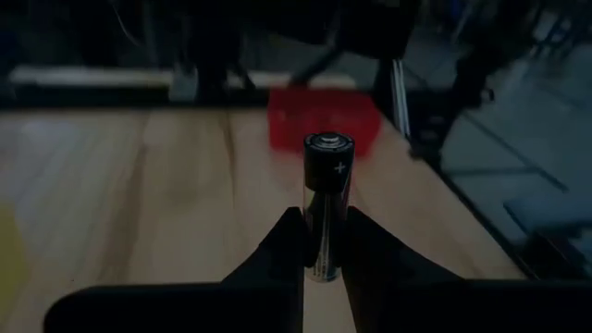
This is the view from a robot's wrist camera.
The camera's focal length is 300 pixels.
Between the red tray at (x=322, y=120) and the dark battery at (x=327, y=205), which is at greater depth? The red tray.
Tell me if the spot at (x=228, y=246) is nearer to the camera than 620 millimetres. Yep.
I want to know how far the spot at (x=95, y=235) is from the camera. 330 millimetres.
